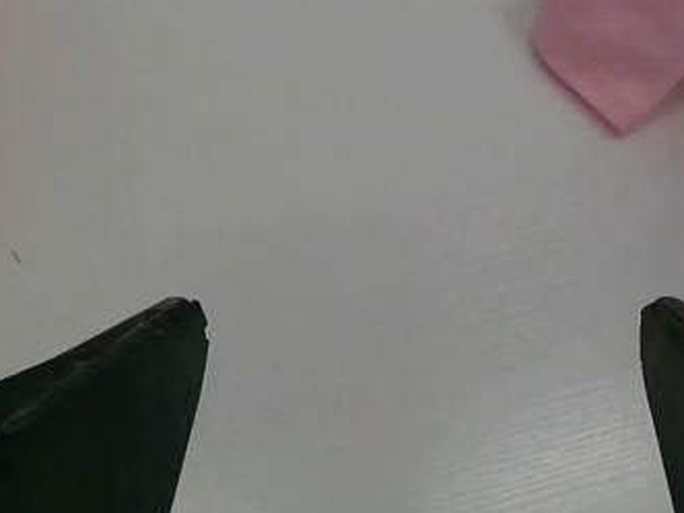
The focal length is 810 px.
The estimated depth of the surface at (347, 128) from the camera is 0.42 m.
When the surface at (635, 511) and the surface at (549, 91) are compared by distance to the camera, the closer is the surface at (635, 511).
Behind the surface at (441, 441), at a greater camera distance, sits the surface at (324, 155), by 0.06 m.
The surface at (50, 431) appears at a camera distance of 0.10 m.
